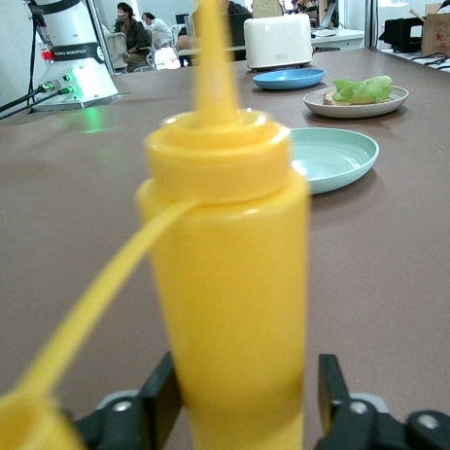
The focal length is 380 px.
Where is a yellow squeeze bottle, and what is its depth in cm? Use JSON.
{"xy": [230, 262], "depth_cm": 8.6}
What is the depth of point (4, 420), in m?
0.07
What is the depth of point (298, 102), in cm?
82.6
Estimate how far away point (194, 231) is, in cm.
8.2
